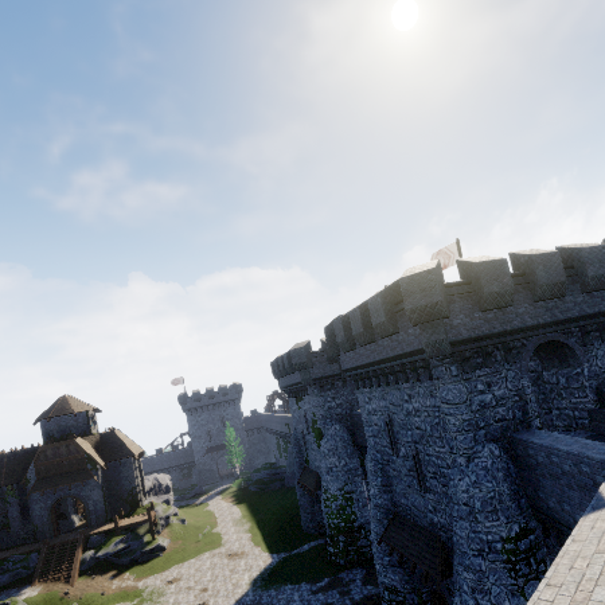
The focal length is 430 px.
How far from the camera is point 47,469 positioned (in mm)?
42361

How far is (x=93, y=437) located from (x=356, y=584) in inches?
1329

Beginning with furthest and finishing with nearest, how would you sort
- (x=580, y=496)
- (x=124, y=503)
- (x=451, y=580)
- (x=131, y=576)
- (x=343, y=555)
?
1. (x=124, y=503)
2. (x=131, y=576)
3. (x=343, y=555)
4. (x=451, y=580)
5. (x=580, y=496)

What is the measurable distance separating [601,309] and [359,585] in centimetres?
2276

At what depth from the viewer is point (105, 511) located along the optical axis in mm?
42444

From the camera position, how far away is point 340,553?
30.8m

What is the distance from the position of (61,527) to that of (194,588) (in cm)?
2541

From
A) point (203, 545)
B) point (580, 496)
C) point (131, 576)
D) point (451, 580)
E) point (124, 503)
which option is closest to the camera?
point (580, 496)

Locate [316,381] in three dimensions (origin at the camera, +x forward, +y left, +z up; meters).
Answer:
(34.23, -1.22, -6.52)

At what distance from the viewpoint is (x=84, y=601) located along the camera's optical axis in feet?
106

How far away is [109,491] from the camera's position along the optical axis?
4558 centimetres

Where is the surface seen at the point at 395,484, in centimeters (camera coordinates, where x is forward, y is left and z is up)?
(2085, -482, -940)

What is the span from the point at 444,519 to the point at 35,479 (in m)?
41.5

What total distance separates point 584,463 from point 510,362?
5423mm

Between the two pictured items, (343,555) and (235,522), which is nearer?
(343,555)

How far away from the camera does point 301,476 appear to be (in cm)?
3907

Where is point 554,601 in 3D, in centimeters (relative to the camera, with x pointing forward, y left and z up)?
(493, -324, -384)

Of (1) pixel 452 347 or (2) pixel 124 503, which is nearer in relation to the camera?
(1) pixel 452 347

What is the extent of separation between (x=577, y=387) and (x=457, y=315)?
6.86m

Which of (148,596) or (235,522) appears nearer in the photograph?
(148,596)

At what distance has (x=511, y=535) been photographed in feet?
45.1

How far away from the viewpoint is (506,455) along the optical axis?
1513cm

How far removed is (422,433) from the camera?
17.6 meters
